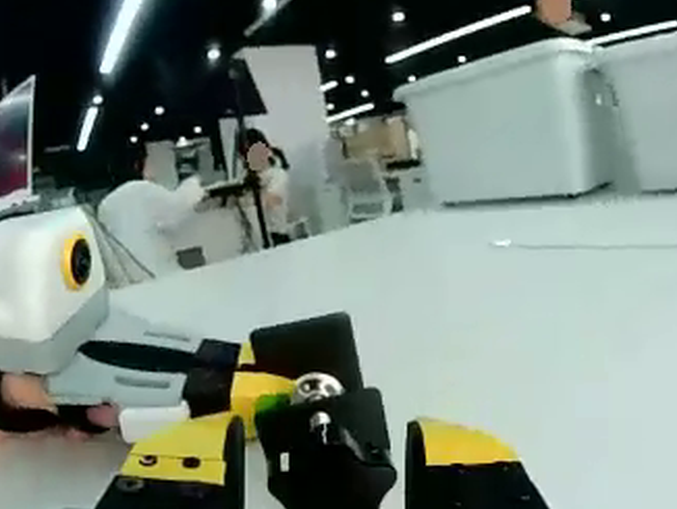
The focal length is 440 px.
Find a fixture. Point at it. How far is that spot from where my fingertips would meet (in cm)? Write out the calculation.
Where the fingertips would meet: pixel (365, 388), depth: about 12.8 cm
Fixture: pixel (306, 343), depth: about 20.0 cm
Forward = object depth - fingertip depth = 20.0 - 12.8 = 7.2 cm
Right of the fingertips: about -2.2 cm
Down from the fingertips: about 0.8 cm
Total distance = sqrt(forward^2 + right^2 + down^2) = sqrt(7.2^2 + (-2.2)^2 + 0.8^2) = 7.6 cm
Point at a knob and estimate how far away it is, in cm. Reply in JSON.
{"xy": [327, 472], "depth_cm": 9.6}
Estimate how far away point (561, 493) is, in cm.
11.3
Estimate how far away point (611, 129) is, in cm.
71.1
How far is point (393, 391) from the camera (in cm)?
22.1
